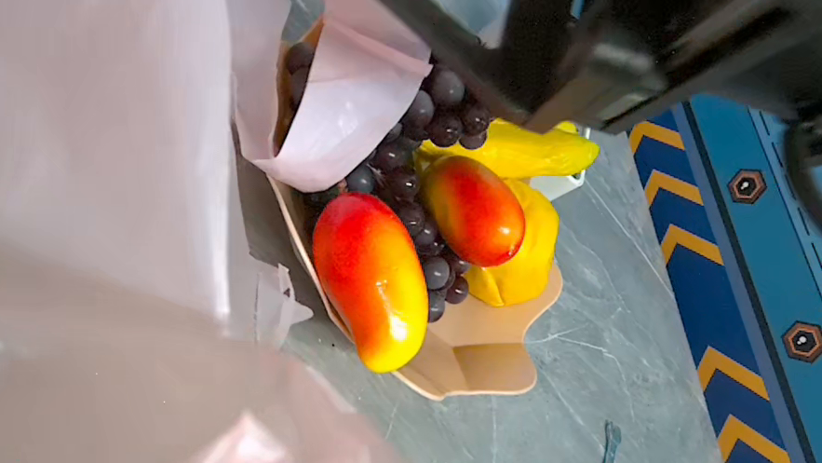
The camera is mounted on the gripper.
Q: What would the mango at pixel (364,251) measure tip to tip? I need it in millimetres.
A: about 80mm
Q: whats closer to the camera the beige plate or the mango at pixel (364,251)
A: the mango
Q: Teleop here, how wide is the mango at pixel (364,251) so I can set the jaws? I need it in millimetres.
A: about 45mm
